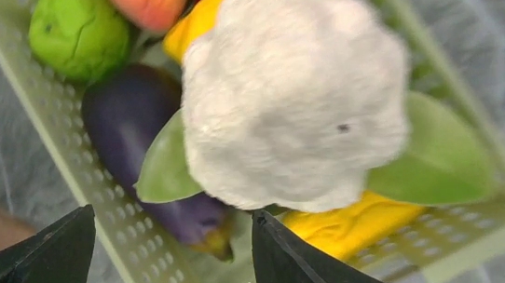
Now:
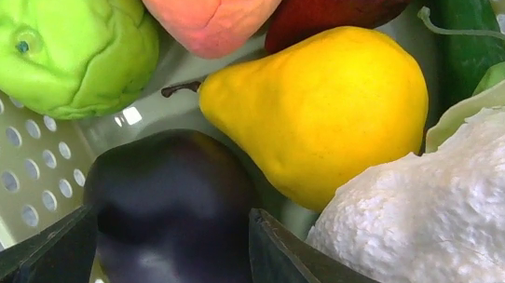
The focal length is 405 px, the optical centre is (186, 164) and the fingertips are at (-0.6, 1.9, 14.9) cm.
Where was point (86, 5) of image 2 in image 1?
[78, 1]
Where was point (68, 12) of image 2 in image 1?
[69, 5]
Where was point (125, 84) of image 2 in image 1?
[104, 45]
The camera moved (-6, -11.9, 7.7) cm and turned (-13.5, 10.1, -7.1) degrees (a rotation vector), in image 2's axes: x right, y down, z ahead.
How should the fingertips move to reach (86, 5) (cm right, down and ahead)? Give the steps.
Same point in image 1: (78, 1)
Lens distortion: small
Without the rotation = (78, 1) rotated by (13.5, -10.1, 7.1) degrees = (7, -162)
Disparity in y = -162 - 5 = -167 px
Pixels from centre = -162 - 164 = -326 px
Depth = (focal length × move down - pixels from centre × move ahead) / disparity = (405 × (-11.9) - (-326) × 7.7) / (-167) = (-4819.5 - (-2510.2)) / (-167) = -2309.3 / (-167) = 13.8 cm
Right of the camera = (x - centre x) × depth / focal length = (86 - 186) × 13.8 / 405 = -3.4 cm
Down from the camera = (y - centre y) × depth / focal length = (5 - 164) × 13.8 / 405 = -5.4 cm
From the fingertips = (right, down, depth) - fingertips = (-3.4, -5.4, 13.8) - (-0.6, 1.9, 14.9) = (-2.8, -7.3, -1.1) cm
If I closed now, would that point be between the fingertips? no
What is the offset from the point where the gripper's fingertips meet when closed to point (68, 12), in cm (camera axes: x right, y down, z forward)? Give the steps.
Same point in image 1: (69, 5)
Lens distortion: small
Without the rotation = (69, 5) rotated by (13.5, -10.1, 7.1) degrees = (-5, -159)
Disparity in y = -159 - 12 = -171 px
Pixels from centre = -159 - 164 = -323 px
Depth = (focal length × move down - pixels from centre × move ahead) / disparity = (405 × (-11.9) - (-323) × 7.7) / (-171) = (-4819.5 - (-2487.1)) / (-171) = -2332.4 / (-171) = 13.6 cm
Right of the camera = (x - centre x) × depth / focal length = (68 - 186) × 13.6 / 405 = -4.0 cm
Down from the camera = (y - centre y) × depth / focal length = (12 - 164) × 13.6 / 405 = -5.1 cm
From the fingertips = (right, down, depth) - fingertips = (-4.0, -5.1, 13.6) - (-0.6, 1.9, 14.9) = (-3.4, -7.0, -1.3) cm
If I closed now, would that point be between the fingertips? no
